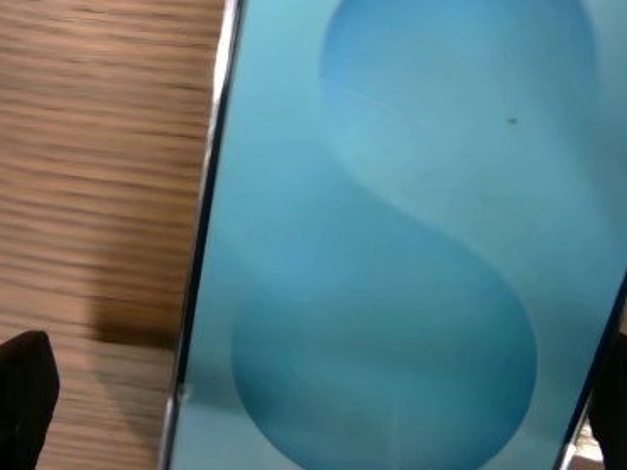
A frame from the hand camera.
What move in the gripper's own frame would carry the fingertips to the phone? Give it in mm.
right 24, then up 59, then forward 10
